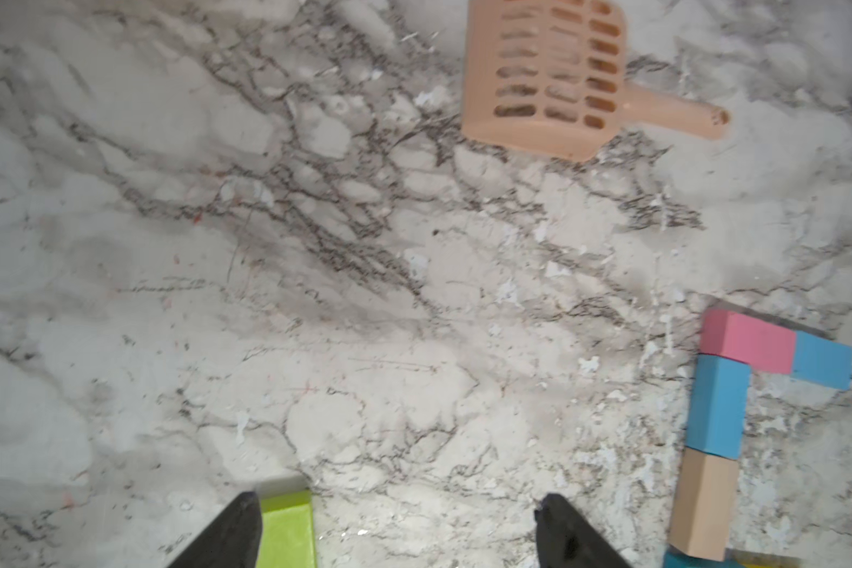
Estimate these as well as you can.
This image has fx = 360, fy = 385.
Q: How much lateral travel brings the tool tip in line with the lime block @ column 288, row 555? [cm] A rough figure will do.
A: left 5 centimeters
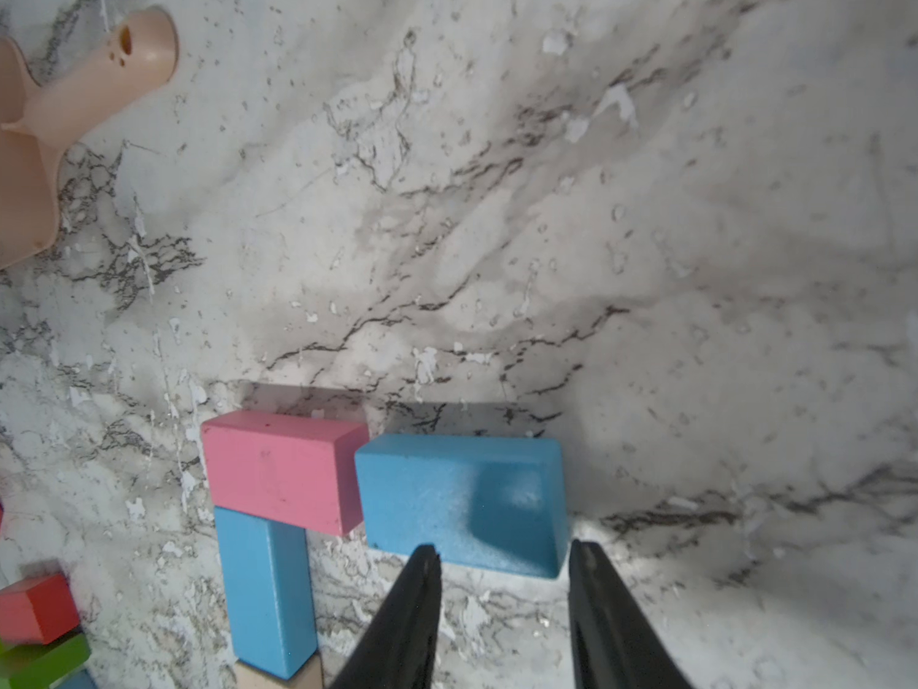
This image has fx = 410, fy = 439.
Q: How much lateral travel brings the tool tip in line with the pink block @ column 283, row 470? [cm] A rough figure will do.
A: left 7 centimeters
